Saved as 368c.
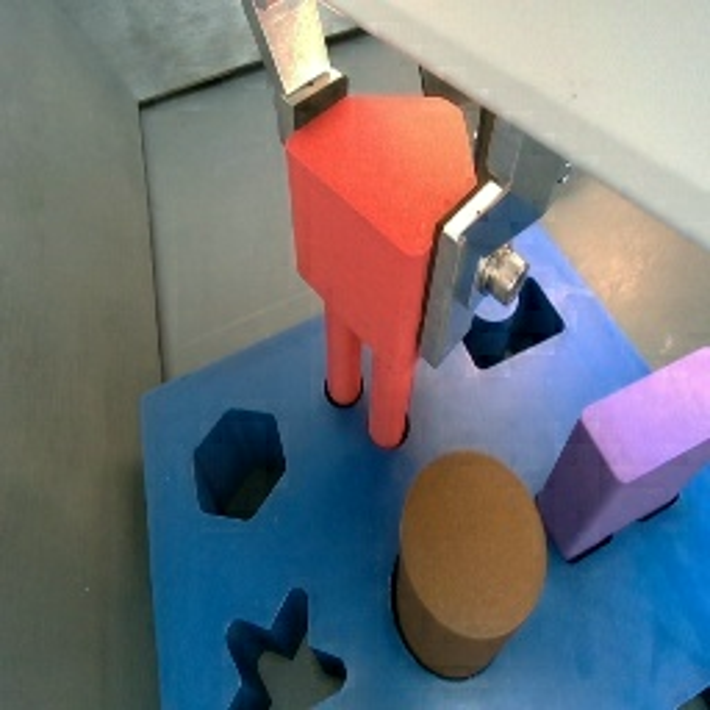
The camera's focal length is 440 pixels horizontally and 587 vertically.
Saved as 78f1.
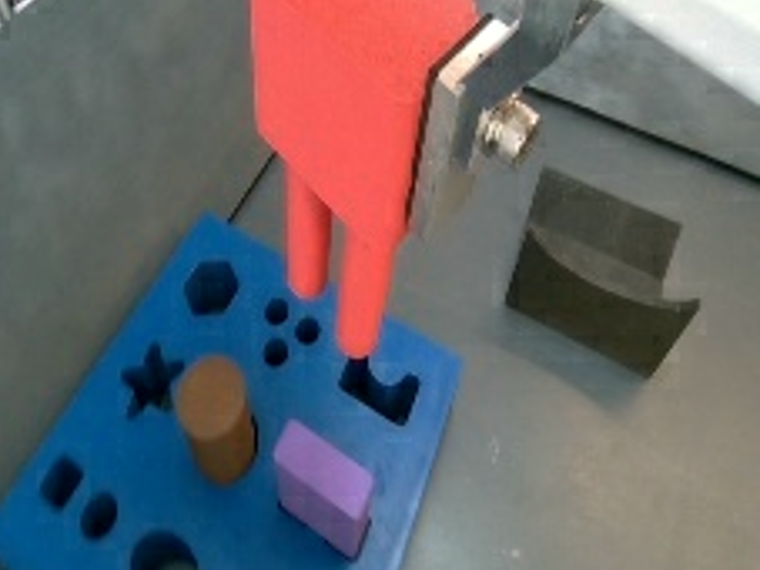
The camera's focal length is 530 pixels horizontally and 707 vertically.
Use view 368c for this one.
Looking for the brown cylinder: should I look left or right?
right
